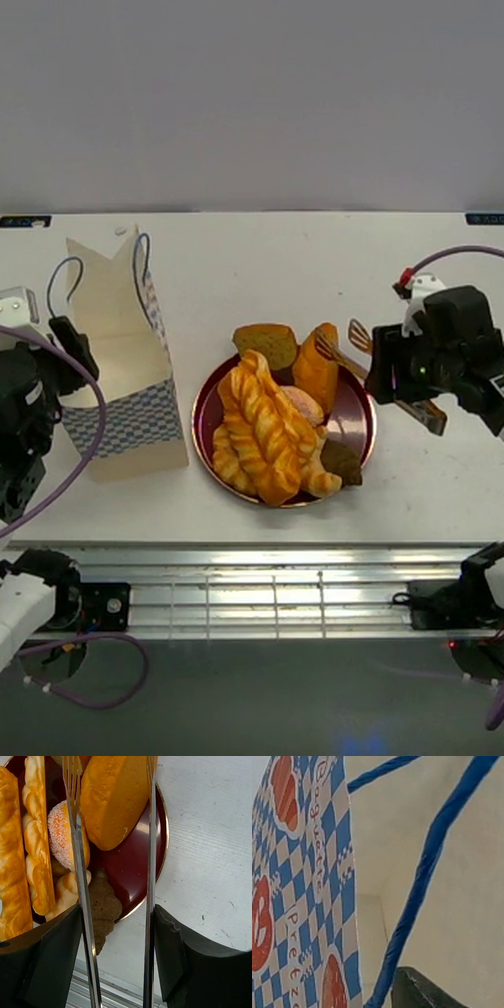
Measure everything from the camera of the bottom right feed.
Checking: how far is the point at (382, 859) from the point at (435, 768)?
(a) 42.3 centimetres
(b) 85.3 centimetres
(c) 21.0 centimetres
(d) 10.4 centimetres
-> d
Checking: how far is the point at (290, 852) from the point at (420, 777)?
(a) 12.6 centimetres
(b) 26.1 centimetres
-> a
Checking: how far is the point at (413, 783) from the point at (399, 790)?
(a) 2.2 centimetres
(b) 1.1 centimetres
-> b
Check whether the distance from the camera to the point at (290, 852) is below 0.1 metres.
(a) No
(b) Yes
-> a
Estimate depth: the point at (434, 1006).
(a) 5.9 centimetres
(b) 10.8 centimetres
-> b
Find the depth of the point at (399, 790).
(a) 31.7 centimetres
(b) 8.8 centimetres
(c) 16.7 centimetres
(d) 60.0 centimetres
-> a
